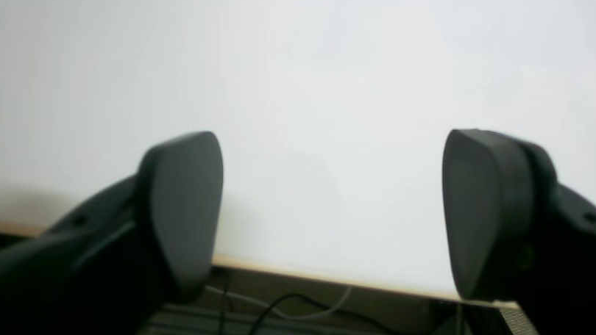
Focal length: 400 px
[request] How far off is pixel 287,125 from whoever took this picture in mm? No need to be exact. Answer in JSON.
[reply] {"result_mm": 188}
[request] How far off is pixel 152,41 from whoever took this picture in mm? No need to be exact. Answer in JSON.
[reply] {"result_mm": 214}
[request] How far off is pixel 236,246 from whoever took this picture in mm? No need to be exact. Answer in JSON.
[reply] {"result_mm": 173}
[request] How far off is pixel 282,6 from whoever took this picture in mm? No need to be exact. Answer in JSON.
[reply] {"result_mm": 209}
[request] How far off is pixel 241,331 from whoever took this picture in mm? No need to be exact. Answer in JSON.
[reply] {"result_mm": 884}
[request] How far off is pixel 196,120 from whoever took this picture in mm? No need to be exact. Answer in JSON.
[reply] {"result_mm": 195}
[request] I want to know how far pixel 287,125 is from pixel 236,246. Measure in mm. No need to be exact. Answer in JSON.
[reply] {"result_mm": 59}
